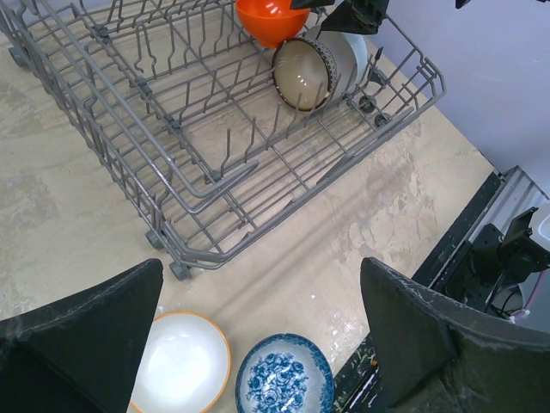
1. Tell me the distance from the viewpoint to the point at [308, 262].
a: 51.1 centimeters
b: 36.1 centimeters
a
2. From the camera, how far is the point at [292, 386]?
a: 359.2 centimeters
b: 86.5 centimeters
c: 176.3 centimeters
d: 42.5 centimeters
d
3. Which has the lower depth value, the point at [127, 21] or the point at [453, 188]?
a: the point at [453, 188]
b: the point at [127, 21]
b
